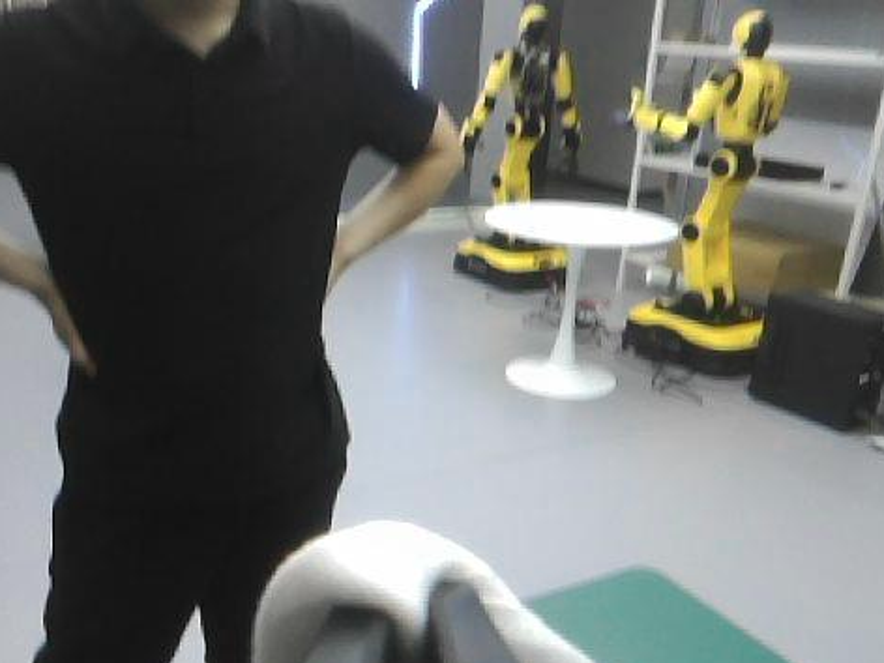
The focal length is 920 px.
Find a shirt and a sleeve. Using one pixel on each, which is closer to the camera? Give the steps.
Shirt: at (178, 173), depth ≈ 92.7 cm
Sleeve: at (396, 117), depth ≈ 108.4 cm
Depths: 92.7 < 108.4
Closer: shirt
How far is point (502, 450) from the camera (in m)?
3.366
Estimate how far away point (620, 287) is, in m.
5.320
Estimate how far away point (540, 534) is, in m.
2.849
